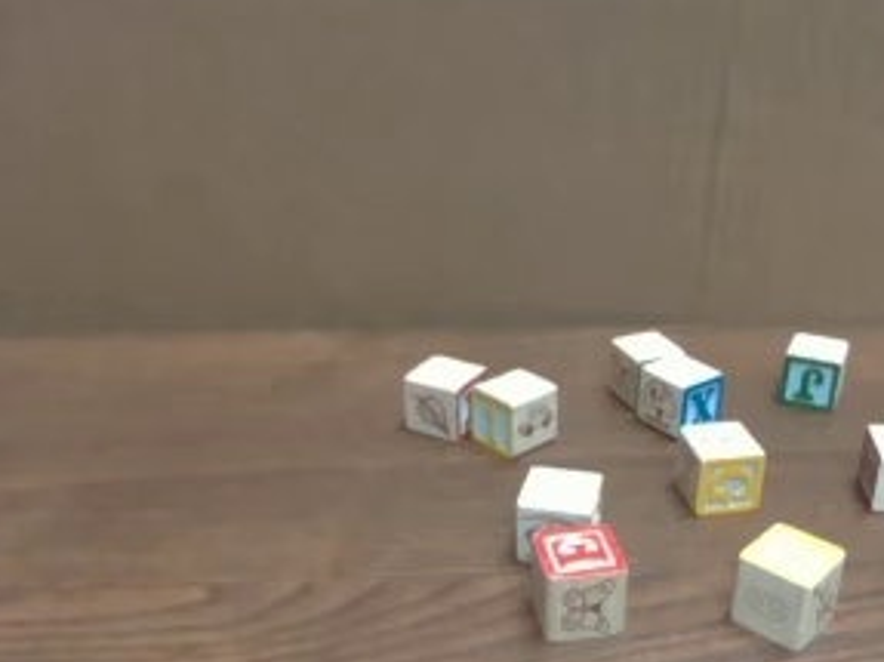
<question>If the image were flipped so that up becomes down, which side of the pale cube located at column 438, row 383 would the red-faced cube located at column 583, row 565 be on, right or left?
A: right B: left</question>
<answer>A</answer>
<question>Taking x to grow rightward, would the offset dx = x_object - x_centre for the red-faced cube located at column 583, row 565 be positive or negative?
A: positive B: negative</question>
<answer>A</answer>
